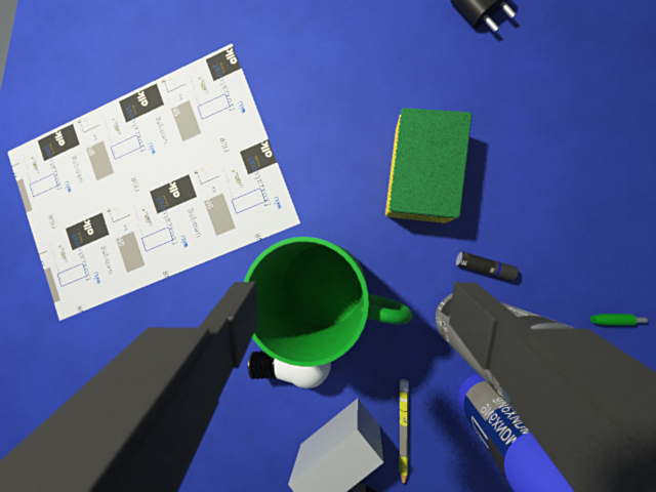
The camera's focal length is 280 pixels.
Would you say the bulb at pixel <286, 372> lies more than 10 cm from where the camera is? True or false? True.
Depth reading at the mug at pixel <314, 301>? About 28.6 cm.
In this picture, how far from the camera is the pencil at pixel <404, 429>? About 26.9 cm.
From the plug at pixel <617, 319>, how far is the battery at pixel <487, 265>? About 11.8 cm.
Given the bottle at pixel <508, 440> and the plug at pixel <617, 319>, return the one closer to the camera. The bottle.
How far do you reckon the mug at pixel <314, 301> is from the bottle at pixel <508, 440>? About 18.1 cm.
